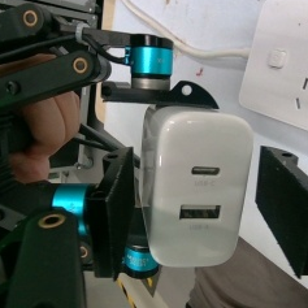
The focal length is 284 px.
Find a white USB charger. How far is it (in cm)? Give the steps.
Position in the image: (198, 191)
Edge pixels: (189, 266), (199, 108)
Size in the image = √((199 - 189)² + (266 - 108)²) = 158 px
Actual size ≈ 3.9 cm
Distance from the camera = focal length · actual size / size in the image = 284 · 3.9 / 158 = 7.0 cm
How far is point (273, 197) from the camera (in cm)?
11.8
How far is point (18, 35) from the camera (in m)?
0.08
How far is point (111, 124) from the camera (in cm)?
49.5
